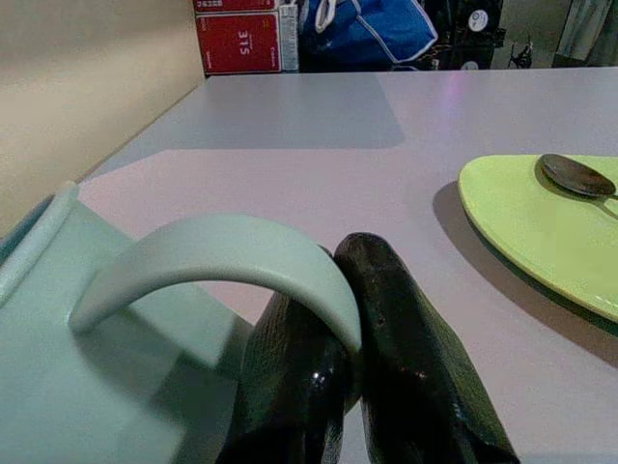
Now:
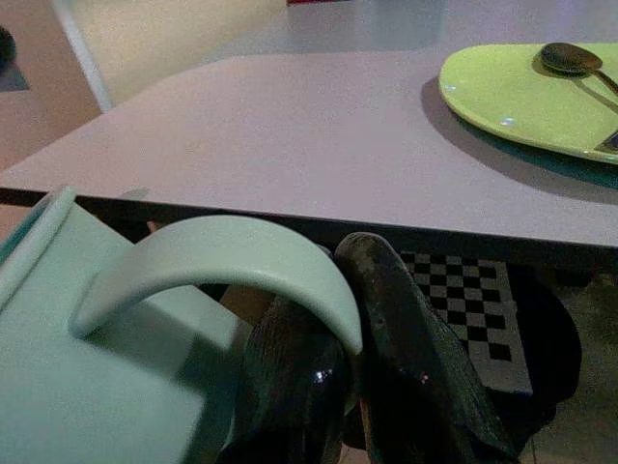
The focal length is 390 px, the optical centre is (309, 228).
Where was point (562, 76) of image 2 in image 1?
[579, 198]
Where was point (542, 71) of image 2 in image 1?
[551, 188]
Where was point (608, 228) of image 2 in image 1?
out of view
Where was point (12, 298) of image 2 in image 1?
on the gripper
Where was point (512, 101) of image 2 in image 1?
[558, 237]
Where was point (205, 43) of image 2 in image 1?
[113, 129]
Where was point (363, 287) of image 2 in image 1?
on the gripper
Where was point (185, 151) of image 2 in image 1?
hidden
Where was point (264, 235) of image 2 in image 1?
moved
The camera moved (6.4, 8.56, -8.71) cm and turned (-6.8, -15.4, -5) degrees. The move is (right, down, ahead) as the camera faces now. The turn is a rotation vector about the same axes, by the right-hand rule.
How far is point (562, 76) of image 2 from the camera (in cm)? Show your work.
Same point in image 1: (579, 198)
Lens distortion: small
With the camera's turn undone = (579, 198) rotated by (6.8, 15.4, 5) degrees = (787, 172)
Parallax in x = 787 - 562 = 225 px
Pixels from centre = 787 - 309 = 478 px
Depth = (focal length * move right - pixels from centre * move ahead) / parallax = (390 * 6.4 - 478 * (-8.71)) / 225 = (2496 - (-4163.38)) / 225 = 6659.38 / 225 = 29.6 cm
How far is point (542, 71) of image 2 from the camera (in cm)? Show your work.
Same point in image 1: (551, 188)
Lens distortion: small
With the camera's turn undone = (551, 188) rotated by (6.8, 15.4, 5) degrees = (744, 157)
Parallax in x = 744 - 542 = 202 px
Pixels from centre = 744 - 309 = 435 px
Depth = (focal length * move right - pixels from centre * move ahead) / parallax = (390 * 6.4 - 435 * (-8.71)) / 202 = (2496 - (-3788.85)) / 202 = 6284.85 / 202 = 31.1 cm
